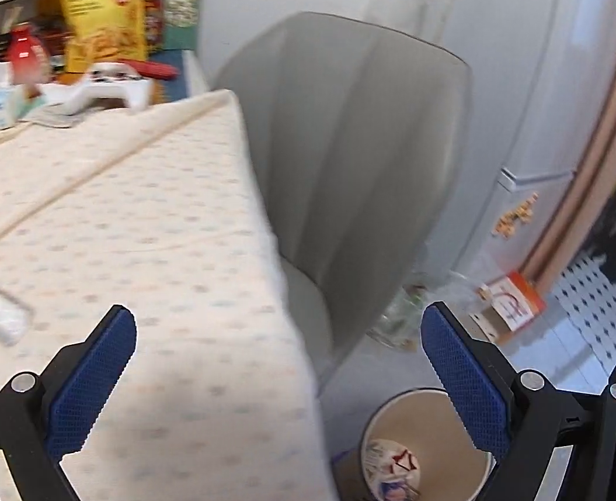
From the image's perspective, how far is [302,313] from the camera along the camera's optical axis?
633 millimetres

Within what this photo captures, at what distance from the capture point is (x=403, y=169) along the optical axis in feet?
1.558

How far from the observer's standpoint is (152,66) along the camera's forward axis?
58.5 centimetres

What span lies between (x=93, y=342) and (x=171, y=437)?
5.43 inches

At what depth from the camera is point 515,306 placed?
1.159 m

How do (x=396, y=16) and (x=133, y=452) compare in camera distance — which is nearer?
(x=133, y=452)

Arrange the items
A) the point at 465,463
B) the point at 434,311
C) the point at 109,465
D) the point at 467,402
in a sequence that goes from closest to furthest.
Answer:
the point at 467,402
the point at 434,311
the point at 109,465
the point at 465,463

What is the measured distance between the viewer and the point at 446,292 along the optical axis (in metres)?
0.982

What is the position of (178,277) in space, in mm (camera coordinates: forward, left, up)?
(276, 103, -24)

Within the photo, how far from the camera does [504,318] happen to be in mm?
1116

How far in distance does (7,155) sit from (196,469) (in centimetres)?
45.6

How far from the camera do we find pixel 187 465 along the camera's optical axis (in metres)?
0.176

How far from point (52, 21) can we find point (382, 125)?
32.99 inches

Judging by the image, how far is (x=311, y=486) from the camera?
0.181m

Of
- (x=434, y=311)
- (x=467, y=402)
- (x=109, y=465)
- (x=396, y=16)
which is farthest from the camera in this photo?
(x=396, y=16)

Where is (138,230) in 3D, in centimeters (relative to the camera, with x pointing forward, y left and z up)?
(30.6, 15.6, 1.6)

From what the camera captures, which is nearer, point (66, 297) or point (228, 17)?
point (66, 297)

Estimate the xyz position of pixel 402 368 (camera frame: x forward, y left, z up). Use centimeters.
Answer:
(106.4, -29.7, -37.2)

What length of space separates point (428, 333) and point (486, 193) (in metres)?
0.971

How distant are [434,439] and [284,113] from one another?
702mm

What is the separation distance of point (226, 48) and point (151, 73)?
376 mm

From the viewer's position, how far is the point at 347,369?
40.85 inches

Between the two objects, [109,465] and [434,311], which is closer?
[434,311]
